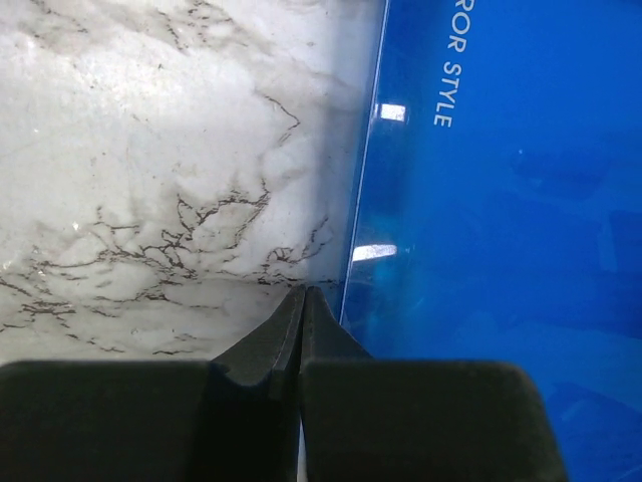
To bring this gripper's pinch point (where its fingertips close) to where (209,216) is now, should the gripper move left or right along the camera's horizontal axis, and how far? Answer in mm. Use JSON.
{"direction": "left", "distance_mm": 33}

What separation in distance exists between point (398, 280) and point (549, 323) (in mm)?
84

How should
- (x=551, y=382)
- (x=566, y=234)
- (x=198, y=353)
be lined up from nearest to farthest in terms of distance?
(x=198, y=353) → (x=566, y=234) → (x=551, y=382)

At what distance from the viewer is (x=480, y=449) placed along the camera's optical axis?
0.029 meters

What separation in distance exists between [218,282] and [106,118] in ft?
0.209

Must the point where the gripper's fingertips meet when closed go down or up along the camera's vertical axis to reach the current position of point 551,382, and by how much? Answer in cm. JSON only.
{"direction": "down", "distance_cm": 4.9}

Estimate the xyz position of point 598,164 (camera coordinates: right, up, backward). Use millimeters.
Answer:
(117, 35, -166)

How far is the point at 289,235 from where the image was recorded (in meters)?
0.145

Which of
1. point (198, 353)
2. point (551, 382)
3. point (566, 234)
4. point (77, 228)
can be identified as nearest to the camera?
point (77, 228)

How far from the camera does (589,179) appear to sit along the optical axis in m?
0.167

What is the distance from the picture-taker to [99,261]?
0.129 m

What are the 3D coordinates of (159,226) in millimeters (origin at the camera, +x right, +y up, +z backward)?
(-55, 6, -132)

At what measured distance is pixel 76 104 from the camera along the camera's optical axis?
0.115 metres

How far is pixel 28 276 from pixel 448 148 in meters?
0.150

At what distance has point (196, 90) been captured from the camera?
12.3 centimetres

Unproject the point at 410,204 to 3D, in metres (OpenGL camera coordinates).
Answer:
(0.033, 0.016, -0.149)

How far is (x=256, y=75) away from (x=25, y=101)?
0.219ft

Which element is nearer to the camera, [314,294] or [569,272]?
[314,294]

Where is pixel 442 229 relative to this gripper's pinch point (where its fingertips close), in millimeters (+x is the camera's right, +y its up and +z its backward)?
(53, 25, -6)

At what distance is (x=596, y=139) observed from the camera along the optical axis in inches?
6.37

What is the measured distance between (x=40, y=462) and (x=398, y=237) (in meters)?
0.134

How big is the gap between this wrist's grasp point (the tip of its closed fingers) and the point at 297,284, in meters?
0.006

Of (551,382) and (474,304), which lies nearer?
(474,304)

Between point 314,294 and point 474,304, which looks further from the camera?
point 474,304

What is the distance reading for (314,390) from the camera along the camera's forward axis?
3.2cm

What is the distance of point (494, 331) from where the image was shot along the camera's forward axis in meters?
0.175
